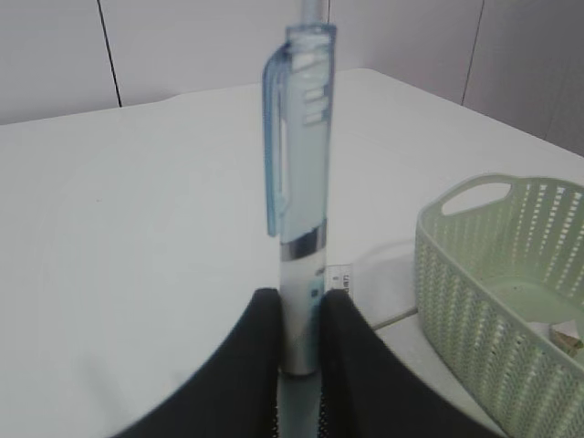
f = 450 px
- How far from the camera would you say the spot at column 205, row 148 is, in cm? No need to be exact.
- It's about 60 centimetres away.
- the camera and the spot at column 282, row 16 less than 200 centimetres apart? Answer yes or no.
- Yes
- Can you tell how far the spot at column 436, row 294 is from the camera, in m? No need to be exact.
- Depth: 0.28 metres.
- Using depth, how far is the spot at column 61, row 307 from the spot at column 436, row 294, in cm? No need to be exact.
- They're about 28 centimetres apart.
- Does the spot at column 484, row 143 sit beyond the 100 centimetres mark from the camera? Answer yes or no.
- No
